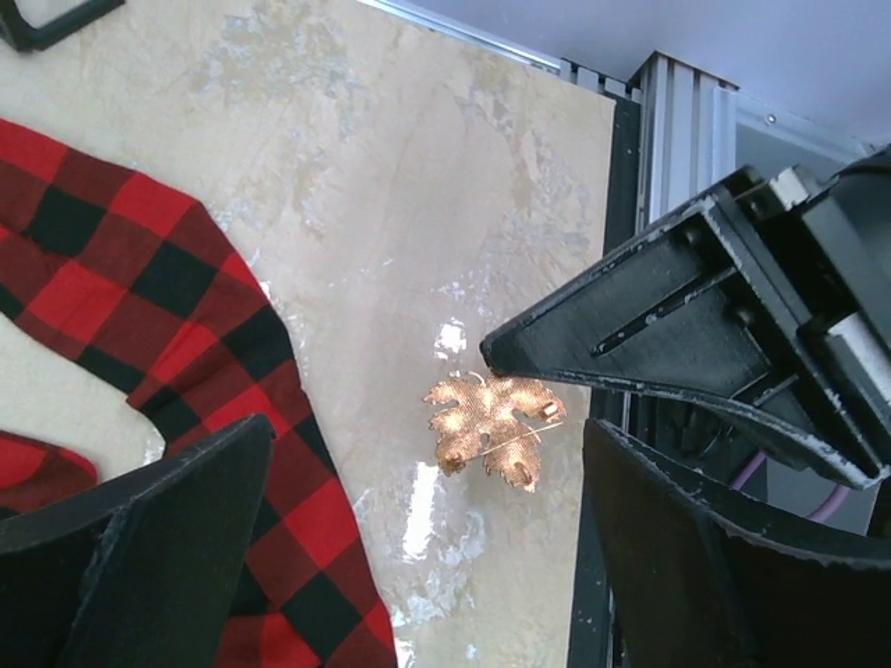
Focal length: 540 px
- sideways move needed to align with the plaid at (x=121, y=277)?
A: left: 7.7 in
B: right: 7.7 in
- A
